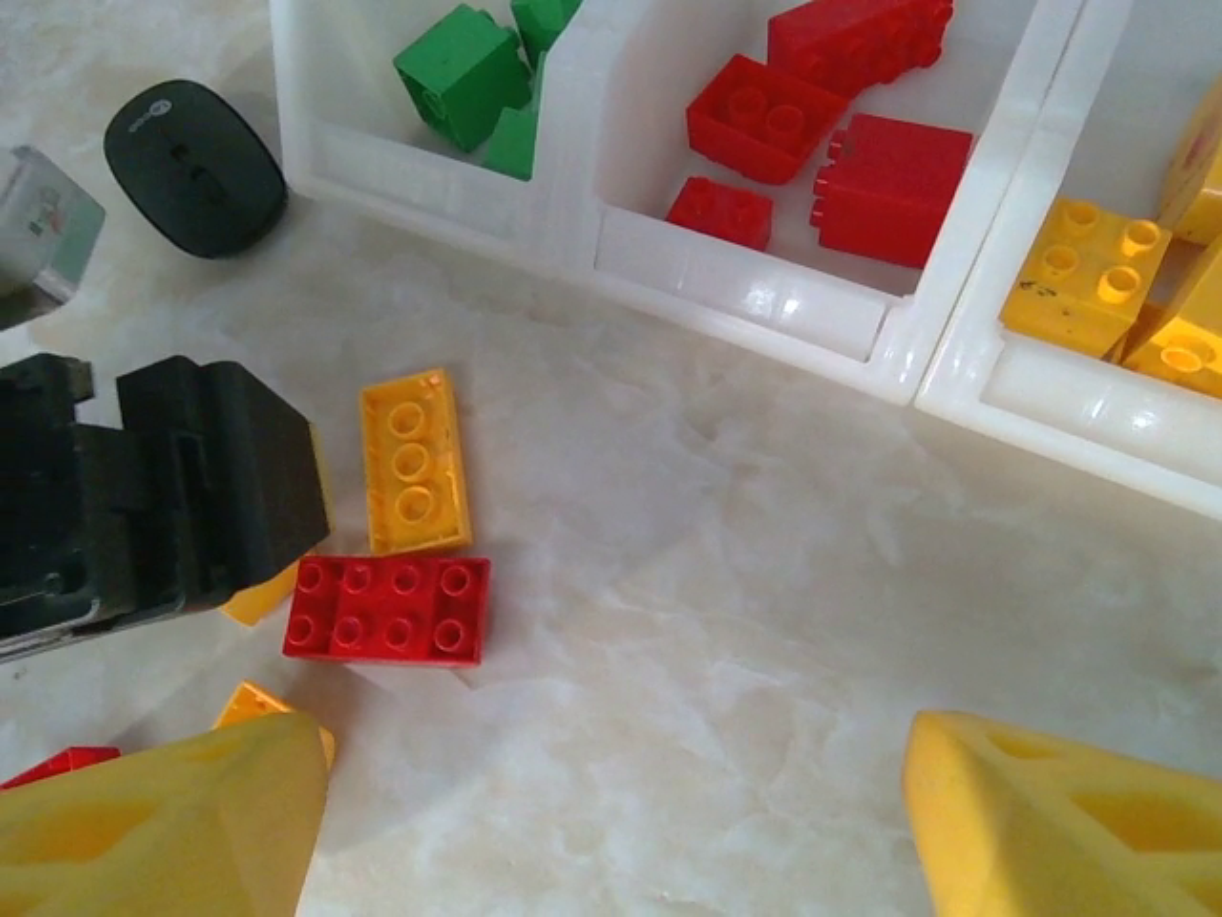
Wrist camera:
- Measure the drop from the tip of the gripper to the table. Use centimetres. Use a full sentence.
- The fingertips are 13.5 cm off the table.
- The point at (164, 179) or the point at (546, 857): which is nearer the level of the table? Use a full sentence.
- Of the point at (164, 179) and the point at (546, 857), the point at (546, 857) is lower.
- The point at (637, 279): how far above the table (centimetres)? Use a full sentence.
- The point at (637, 279) is 3.6 cm above the table.
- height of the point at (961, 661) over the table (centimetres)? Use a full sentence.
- Relative to the table, the height of the point at (961, 661) is 0.0 cm.
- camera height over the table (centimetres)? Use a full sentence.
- The lens's height over the table is 23.4 cm.
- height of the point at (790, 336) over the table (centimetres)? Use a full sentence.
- Measured up from the table, the point at (790, 336) is at 3.4 cm.
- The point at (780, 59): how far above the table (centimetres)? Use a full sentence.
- The point at (780, 59) is 3.2 cm above the table.
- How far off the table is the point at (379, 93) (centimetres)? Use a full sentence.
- Measured up from the table, the point at (379, 93) is at 2.9 cm.
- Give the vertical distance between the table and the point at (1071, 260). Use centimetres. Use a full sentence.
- Measured up from the table, the point at (1071, 260) is at 4.4 cm.
